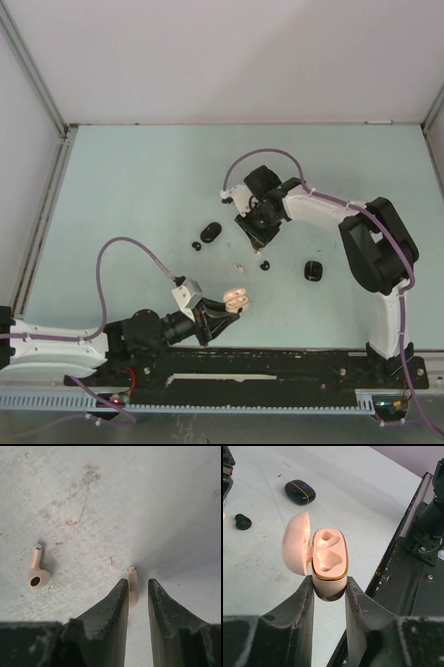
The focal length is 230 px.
- est. distance the surface at [175, 642] to the surface at [51, 497]: 12.3 centimetres
- the surface at [18, 552] vs the surface at [147, 469] depth delta: 4.9 centimetres
- camera range to the surface at [51, 497]: 14.4 centimetres
- spatial distance the surface at [147, 469] to the surface at [114, 458]: 1.9 centimetres
- distance camera to the surface at [210, 564]: 13.8 centimetres
